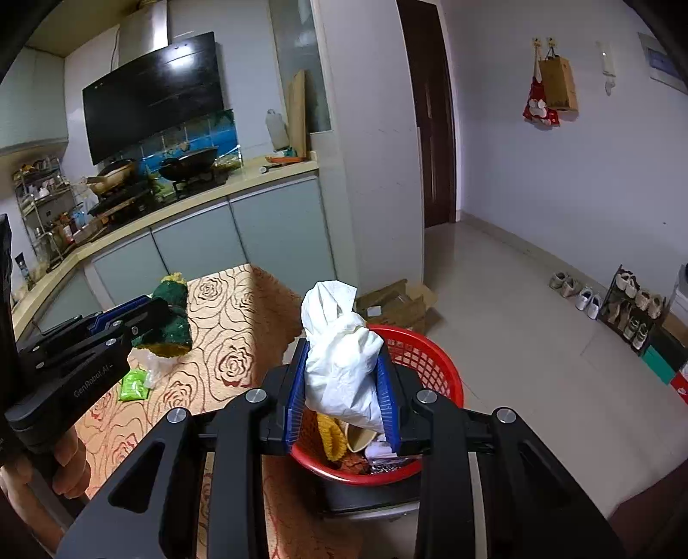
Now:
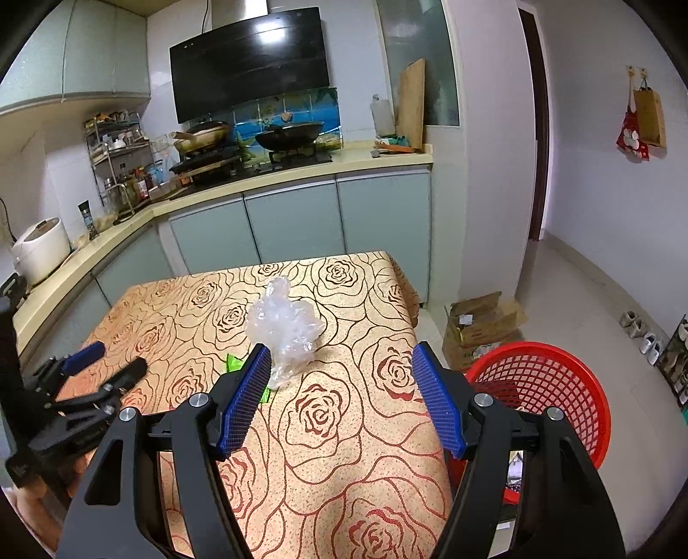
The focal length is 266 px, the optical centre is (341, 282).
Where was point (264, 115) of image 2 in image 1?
[169, 145]
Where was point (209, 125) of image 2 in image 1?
[118, 164]
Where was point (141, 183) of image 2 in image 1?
[66, 228]
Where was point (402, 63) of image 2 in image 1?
[290, 75]
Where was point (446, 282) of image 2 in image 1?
[349, 279]
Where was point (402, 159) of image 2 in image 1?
[288, 170]
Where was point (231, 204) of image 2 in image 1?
[141, 238]
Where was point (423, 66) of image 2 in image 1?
[303, 76]
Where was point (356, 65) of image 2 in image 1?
[250, 83]
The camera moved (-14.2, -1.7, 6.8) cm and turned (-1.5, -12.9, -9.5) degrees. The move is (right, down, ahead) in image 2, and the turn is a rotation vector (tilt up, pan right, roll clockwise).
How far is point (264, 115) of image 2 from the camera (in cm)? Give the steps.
Match in image 1: (169, 145)
Lens distortion: too large to triangulate
Depth ≈ 120.9 cm
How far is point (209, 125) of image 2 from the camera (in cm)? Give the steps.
Match in image 1: (118, 164)
Lens distortion: too large to triangulate
Depth ≈ 96.1 cm
